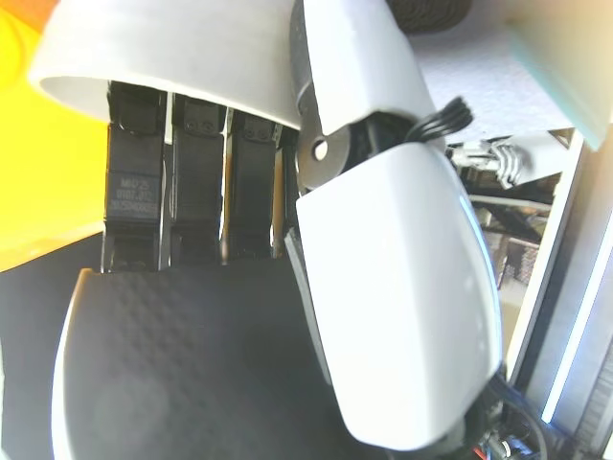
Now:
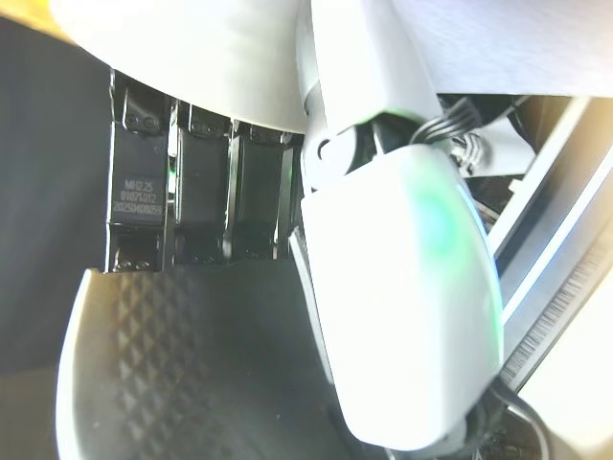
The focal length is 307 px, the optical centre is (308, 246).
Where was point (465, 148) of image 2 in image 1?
[497, 160]
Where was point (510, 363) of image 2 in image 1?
[595, 404]
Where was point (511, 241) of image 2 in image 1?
[555, 264]
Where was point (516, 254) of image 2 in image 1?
[564, 277]
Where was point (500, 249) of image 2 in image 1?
[546, 275]
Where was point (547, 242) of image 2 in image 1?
[593, 258]
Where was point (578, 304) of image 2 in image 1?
out of view
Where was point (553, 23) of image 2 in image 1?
[467, 96]
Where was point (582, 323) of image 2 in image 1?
out of view
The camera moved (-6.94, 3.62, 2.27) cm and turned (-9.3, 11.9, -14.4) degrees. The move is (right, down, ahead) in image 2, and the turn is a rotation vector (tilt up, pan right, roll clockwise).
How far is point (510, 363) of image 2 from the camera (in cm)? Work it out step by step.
Same point in image 1: (595, 404)
Lens distortion: too large to triangulate
Estimated depth ≈ 42.3 cm
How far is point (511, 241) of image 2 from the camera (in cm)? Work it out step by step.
Same point in image 1: (555, 264)
Lens distortion: too large to triangulate
Estimated depth ≈ 48.6 cm
